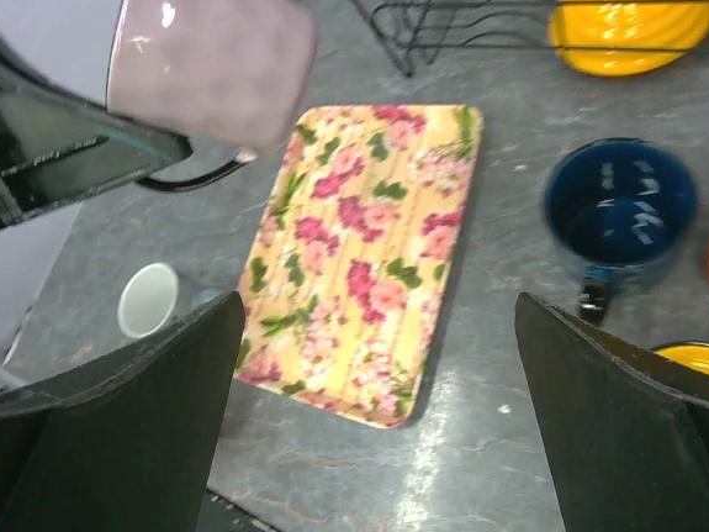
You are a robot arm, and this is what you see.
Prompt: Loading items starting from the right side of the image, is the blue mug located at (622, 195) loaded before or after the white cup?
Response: Before

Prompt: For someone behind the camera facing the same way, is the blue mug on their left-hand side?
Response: No

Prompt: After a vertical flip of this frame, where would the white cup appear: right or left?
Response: Left

